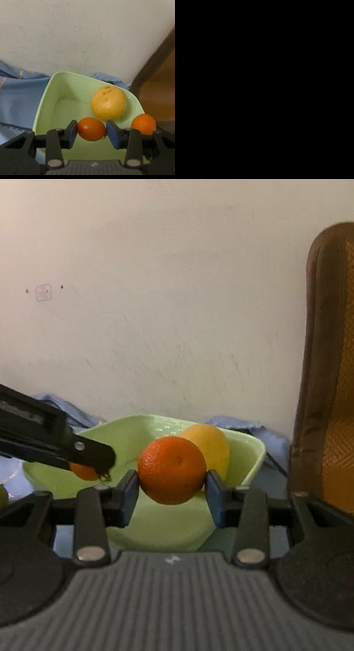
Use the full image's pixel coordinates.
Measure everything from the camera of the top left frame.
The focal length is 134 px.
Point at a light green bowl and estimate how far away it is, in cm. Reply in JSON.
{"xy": [48, 101], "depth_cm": 18.6}
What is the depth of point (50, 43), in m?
0.220
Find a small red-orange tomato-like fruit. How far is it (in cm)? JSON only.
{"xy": [91, 129], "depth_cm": 13.4}
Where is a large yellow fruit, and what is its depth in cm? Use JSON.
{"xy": [108, 102], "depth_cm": 21.7}
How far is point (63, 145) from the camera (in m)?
0.099
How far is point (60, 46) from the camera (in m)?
0.231
